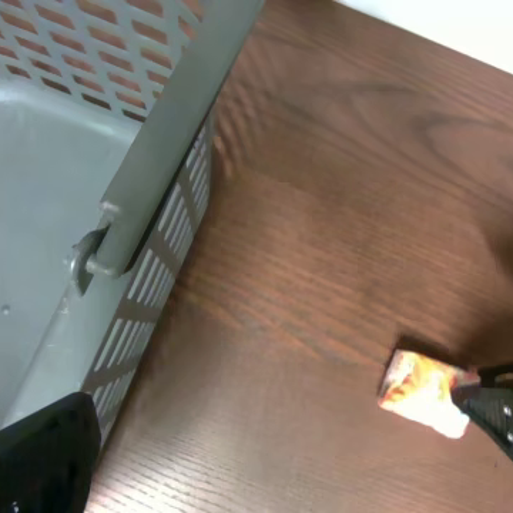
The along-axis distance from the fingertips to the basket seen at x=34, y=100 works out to 14.0 in.
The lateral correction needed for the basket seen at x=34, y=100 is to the left.
